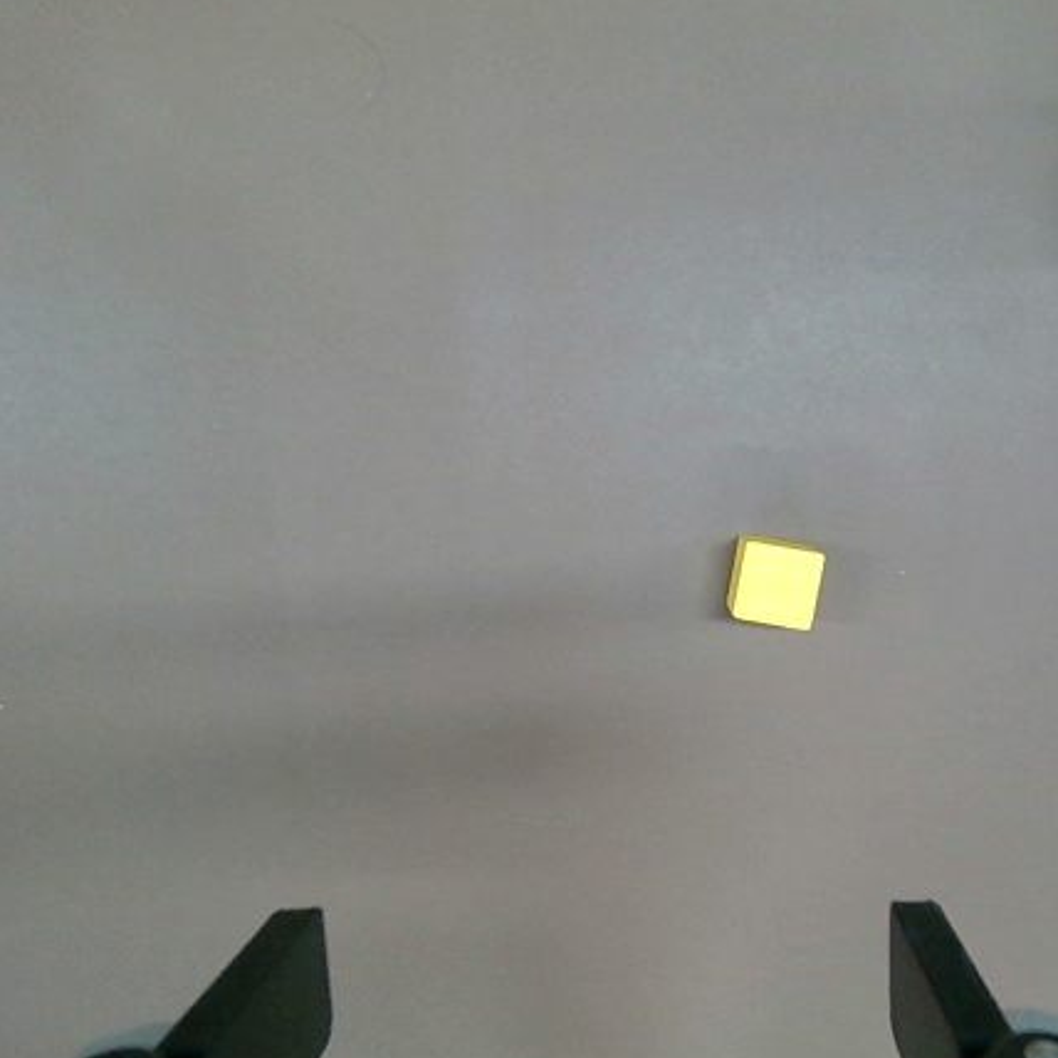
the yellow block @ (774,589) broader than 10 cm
No
